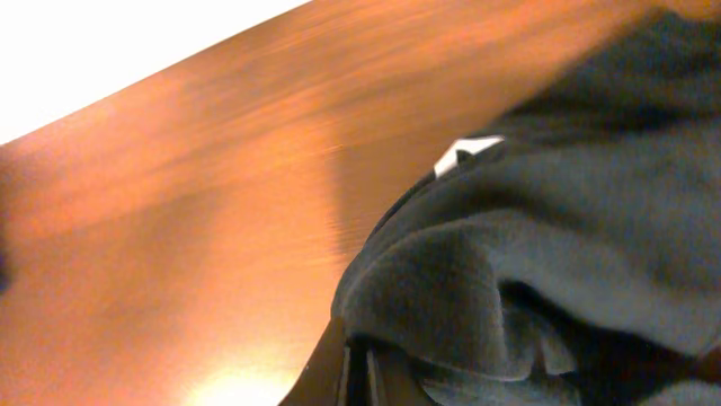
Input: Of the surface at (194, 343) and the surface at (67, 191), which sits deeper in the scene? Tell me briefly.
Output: I think the surface at (67, 191).
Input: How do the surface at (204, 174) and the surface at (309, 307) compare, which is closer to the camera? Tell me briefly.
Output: The surface at (309, 307) is nearer the lens.
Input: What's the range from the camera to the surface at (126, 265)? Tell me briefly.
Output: That's 41.4cm.
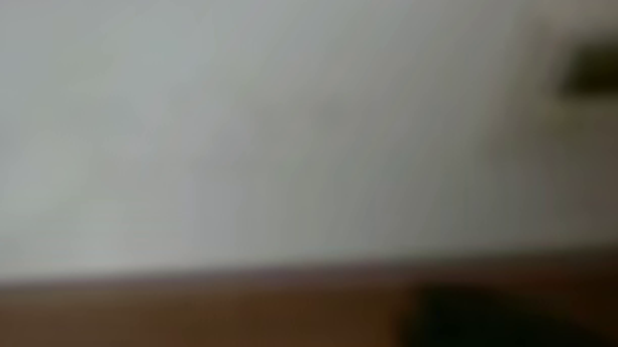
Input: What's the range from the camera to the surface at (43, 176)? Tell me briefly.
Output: That's 49.7cm.
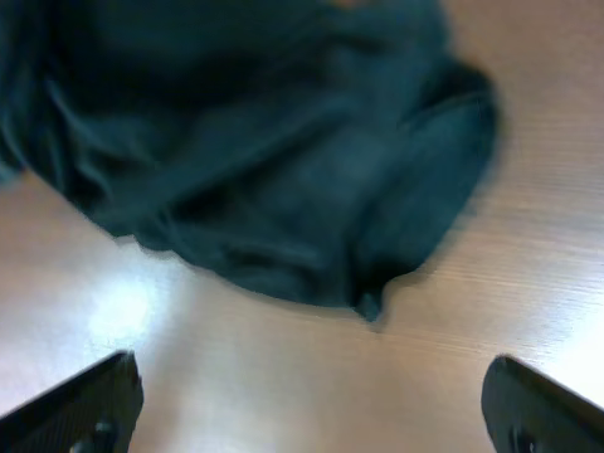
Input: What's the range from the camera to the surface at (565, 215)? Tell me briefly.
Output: That's 20.9cm.
